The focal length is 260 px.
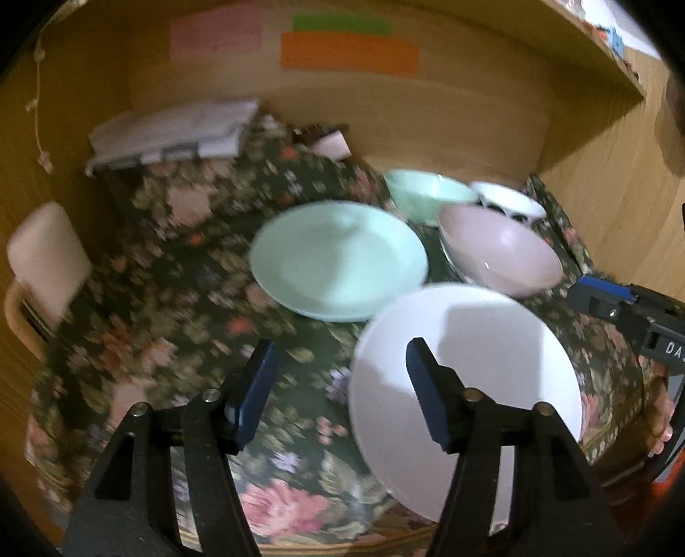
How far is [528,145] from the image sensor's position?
1.276ft

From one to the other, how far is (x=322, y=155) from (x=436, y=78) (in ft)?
0.796

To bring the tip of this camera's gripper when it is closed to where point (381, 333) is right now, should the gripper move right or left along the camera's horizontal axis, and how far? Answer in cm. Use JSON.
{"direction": "right", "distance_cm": 2.8}

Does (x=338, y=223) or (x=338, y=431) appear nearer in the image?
(x=338, y=431)

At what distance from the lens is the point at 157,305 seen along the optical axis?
21.7cm

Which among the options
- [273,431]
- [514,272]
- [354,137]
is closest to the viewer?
[273,431]

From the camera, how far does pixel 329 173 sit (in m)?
0.314

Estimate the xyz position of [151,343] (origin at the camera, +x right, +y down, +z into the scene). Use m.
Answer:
(-0.171, 0.060, 0.185)

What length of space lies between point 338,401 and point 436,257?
0.679ft

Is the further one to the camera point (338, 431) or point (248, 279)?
point (248, 279)

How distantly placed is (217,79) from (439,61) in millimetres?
342

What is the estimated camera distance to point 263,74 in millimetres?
288

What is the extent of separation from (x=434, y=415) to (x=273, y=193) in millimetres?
286

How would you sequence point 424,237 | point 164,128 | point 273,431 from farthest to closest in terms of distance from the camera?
point 424,237 > point 164,128 > point 273,431

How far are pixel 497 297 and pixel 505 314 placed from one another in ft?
0.059

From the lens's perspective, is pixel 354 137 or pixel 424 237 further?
pixel 354 137

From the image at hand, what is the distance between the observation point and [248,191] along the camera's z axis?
10.90 inches

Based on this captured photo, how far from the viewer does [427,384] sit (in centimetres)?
8.4

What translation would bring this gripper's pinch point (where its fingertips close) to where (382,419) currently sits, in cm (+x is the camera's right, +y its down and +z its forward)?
(2.5, 5.4, 1.4)

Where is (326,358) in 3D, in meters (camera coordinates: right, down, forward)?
(-0.012, 0.063, 0.195)

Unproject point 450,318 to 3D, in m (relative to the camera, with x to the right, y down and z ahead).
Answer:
(0.092, 0.036, 0.209)

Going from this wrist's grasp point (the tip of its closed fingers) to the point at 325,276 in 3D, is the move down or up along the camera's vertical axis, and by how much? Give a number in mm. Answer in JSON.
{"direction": "up", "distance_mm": 35}

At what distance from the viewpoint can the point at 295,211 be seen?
321mm

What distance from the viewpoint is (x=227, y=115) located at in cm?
23.3

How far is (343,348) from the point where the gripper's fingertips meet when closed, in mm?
74

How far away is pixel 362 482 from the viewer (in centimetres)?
12.9

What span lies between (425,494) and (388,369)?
0.090 meters
